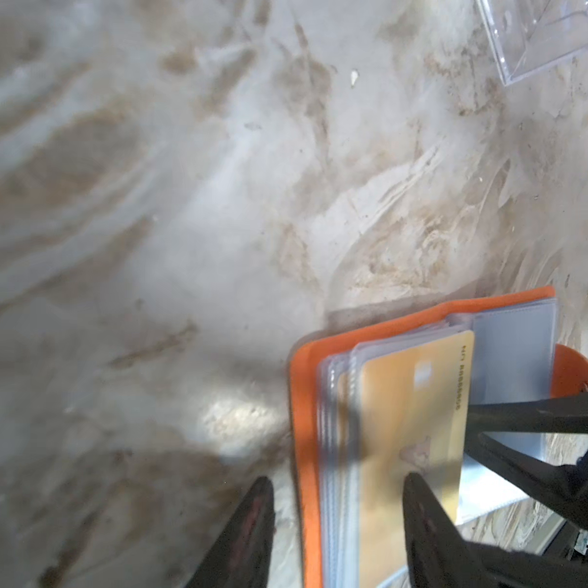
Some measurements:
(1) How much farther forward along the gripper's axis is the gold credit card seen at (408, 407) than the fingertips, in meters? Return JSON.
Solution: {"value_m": 0.024}
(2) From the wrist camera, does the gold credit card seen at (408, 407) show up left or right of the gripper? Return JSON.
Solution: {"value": "right"}
